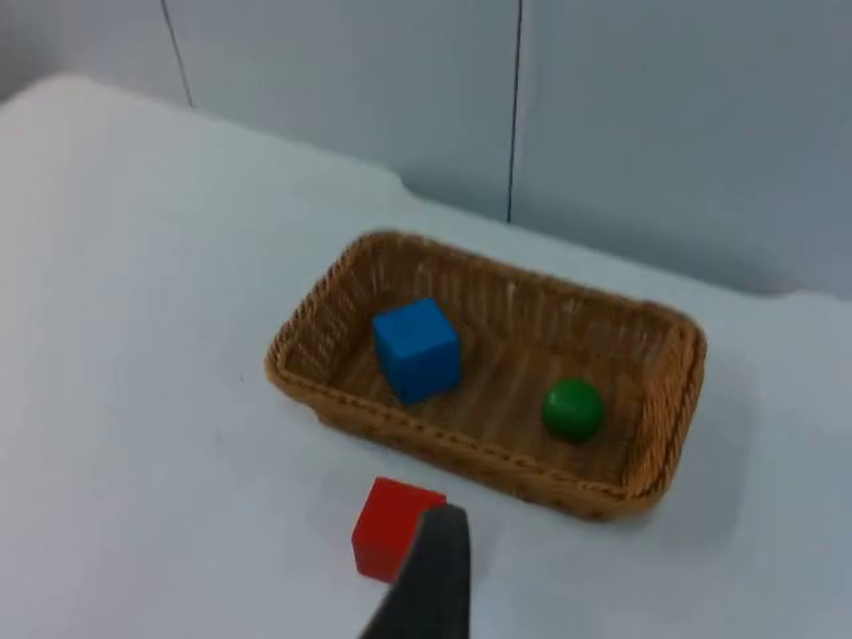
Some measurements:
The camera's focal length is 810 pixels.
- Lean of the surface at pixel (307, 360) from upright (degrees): 18
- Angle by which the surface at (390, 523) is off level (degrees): 1
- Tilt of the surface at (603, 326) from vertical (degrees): 20
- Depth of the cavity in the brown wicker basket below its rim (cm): 5.3
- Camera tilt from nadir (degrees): 45
